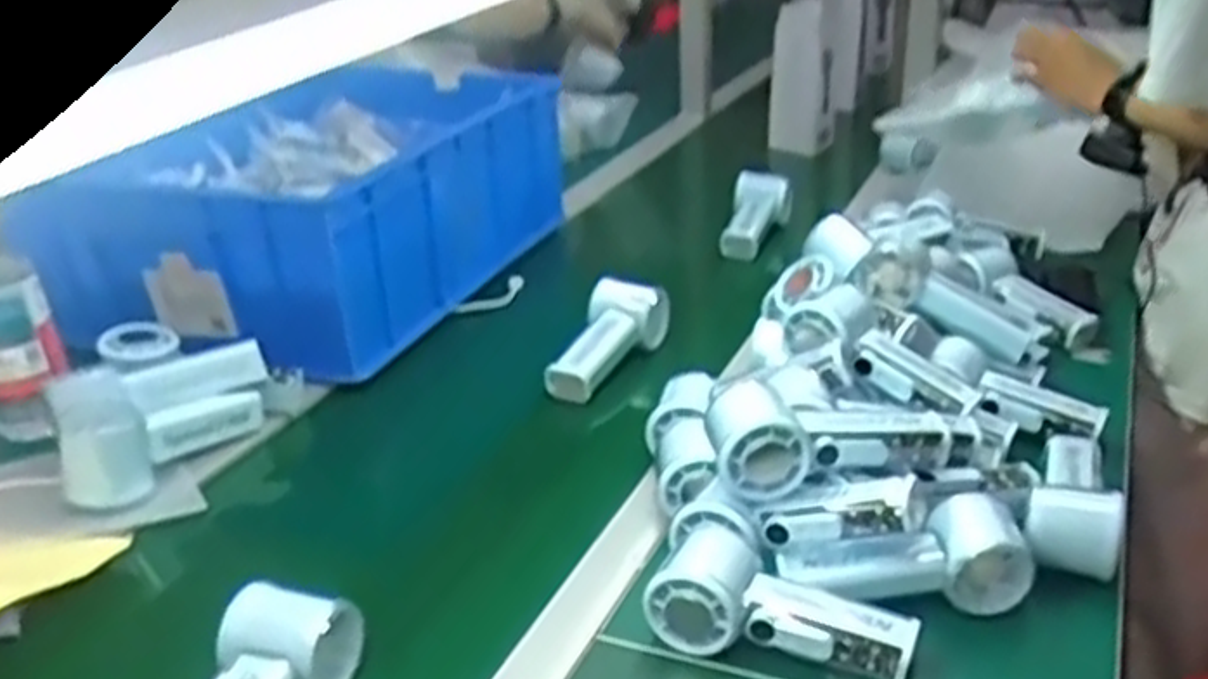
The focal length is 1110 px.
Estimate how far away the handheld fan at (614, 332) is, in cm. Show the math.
Endpoints: (645, 284), (575, 404)
Physical size: about 11.9 cm
Size in the image = sqrt((645 - 575)^2 + (404 - 284)^2) = 139 px
Depth = focal length * physical size / size in the image = 1110 * 11.9 / 139 = 95.0 cm
